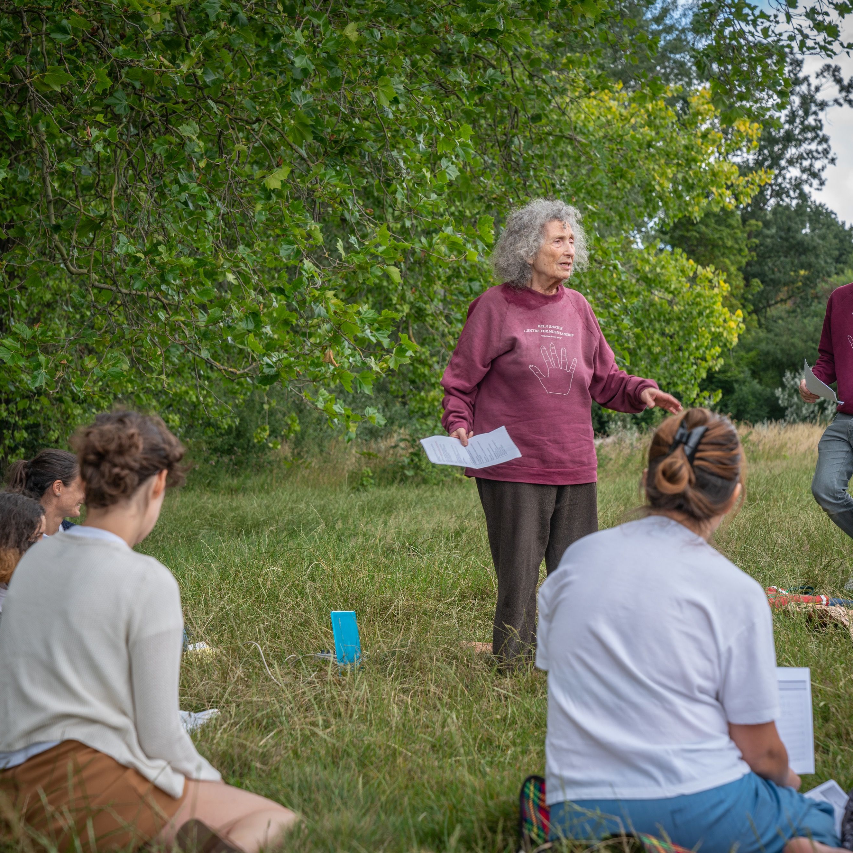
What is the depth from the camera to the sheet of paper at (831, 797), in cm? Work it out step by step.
Edge pixels: (804, 794), (839, 837)
Actual size parallel to the image plane ≈ 15.5 cm
Apparent size = √((839 − 804)² + (837 − 794)²) = 55 px
Focal length ≈ 920 px
Distance = focal length × actual size ÷ apparent size = 920 × 15.5 ÷ 55 = 259.3 cm
